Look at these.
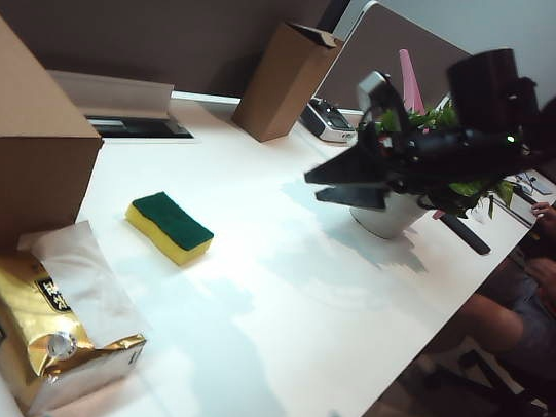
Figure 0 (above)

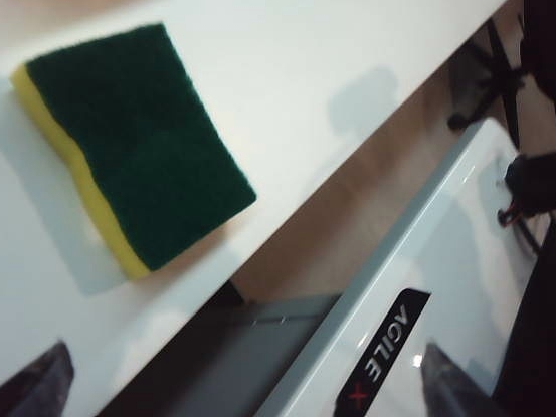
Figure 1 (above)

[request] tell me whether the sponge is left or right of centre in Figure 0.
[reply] Left
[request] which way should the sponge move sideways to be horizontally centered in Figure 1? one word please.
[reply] Right
